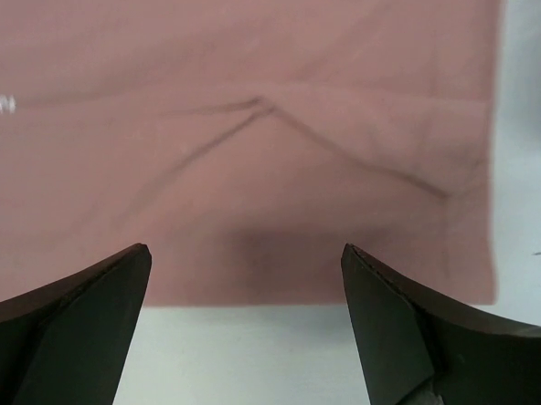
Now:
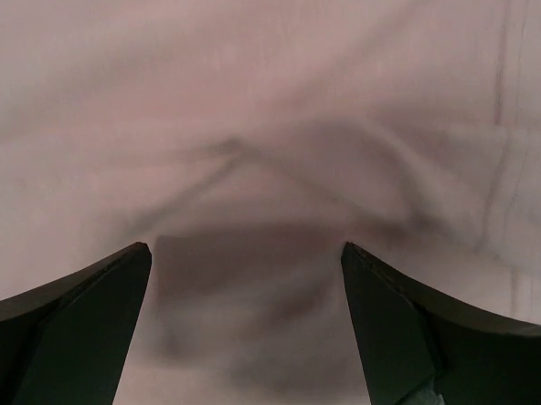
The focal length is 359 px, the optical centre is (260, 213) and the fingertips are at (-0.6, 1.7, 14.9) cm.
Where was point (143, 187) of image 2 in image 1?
[193, 129]
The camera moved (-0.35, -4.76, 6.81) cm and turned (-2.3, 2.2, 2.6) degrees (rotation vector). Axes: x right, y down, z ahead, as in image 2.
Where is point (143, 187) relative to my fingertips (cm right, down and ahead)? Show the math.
Match in image 1: (193, 129)
Lens distortion: small
Without the rotation = (193, 129) rotated by (2.3, -2.2, -2.6) degrees = (174, 116)
Disparity in y = 116 − 187 = -71 px
Pixels from centre = 116 − 213 = -97 px
Depth = (focal length × move down − pixels from centre × move ahead) / disparity = (359 × (-4.76) − (-97) × 6.81) / (-71) = (-1708.84 − (-660.57)) / (-71) = -1048.27 / (-71) = 14.8 cm
Right of the camera = (x − centre x) × depth / focal length = (143 − 260) × 14.8 / 359 = -4.8 cm
Down from the camera = (y − centre y) × depth / focal length = (187 − 213) × 14.8 / 359 = -1.1 cm
Offset = (right, down, depth) − fingertips = (-4.8, -1.1, 14.8) − (-0.6, 1.7, 14.9) = (-4.2, -2.8, -0.1) cm
Is that point where the fingertips would close? no
